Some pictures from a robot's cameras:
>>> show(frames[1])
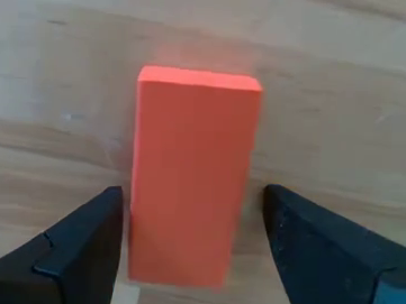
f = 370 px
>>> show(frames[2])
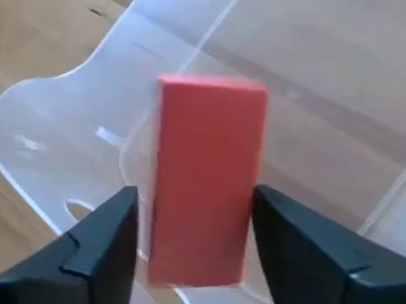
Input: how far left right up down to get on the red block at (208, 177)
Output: Correction is 0.001 m to the right and 0.012 m up.
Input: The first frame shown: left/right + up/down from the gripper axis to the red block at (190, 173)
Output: Move 0.004 m to the left and 0.014 m up.
